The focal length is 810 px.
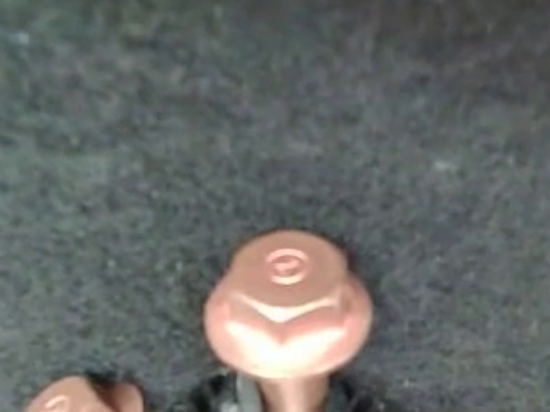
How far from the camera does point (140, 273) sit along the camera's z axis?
0.118 metres

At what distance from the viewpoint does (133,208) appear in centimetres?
11.2

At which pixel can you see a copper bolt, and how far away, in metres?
[283, 314], 0.099 metres

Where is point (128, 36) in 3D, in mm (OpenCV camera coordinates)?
(-17, -19, 98)

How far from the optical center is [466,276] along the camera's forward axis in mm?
108

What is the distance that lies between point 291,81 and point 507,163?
0.091 feet

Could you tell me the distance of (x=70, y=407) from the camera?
12.7 centimetres

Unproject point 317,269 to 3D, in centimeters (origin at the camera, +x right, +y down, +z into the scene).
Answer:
(0.5, 0.8, 10.2)

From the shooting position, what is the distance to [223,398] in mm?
117

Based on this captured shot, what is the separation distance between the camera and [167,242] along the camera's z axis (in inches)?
4.51

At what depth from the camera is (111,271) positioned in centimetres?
11.9

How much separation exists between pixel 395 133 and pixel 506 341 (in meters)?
0.036

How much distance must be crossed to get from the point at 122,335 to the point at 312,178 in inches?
1.68

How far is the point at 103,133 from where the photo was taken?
0.349 ft
